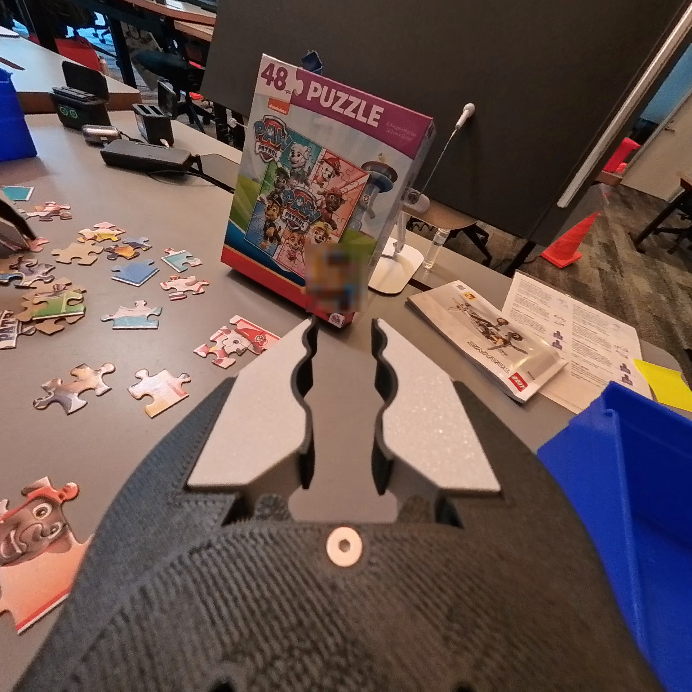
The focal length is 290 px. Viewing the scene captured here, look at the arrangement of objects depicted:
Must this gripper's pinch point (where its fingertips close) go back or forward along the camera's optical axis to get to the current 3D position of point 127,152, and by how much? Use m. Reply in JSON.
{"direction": "forward", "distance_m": 0.334}

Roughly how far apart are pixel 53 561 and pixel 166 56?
3410 mm

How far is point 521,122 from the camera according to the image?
0.875 ft

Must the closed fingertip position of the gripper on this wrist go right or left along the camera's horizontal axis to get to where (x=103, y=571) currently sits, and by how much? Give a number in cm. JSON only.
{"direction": "left", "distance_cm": 4.2}

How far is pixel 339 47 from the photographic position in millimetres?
306

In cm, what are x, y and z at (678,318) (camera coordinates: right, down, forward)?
(253.4, -20.8, 221.5)

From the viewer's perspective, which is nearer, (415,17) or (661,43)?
(661,43)

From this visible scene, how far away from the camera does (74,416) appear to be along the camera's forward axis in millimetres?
226

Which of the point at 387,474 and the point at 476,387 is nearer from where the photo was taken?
the point at 387,474

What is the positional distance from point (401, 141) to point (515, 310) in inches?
13.00

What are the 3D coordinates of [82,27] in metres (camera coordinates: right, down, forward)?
(-2.757, -3.338, 3.040)

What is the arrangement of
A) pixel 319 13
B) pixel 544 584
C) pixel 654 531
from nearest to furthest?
pixel 544 584
pixel 654 531
pixel 319 13

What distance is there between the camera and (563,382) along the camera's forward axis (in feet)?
1.231

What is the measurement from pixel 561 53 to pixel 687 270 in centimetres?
433.2

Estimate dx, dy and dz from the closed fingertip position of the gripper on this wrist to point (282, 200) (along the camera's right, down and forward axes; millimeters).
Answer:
(-68, -142, 160)

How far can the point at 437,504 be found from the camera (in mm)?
64

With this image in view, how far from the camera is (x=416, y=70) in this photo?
0.938 ft

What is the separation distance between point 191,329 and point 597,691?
33.8 centimetres

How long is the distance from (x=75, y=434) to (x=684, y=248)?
5.467 meters

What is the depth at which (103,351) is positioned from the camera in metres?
0.267

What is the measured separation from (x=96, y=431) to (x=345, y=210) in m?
0.286

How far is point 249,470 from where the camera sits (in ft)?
0.217

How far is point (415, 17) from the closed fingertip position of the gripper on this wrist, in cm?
32.9

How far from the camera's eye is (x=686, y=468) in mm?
234

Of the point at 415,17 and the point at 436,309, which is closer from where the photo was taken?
the point at 415,17

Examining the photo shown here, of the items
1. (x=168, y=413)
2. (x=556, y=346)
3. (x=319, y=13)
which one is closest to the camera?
(x=168, y=413)

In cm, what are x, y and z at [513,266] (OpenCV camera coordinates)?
(102.3, -48.3, 177.4)
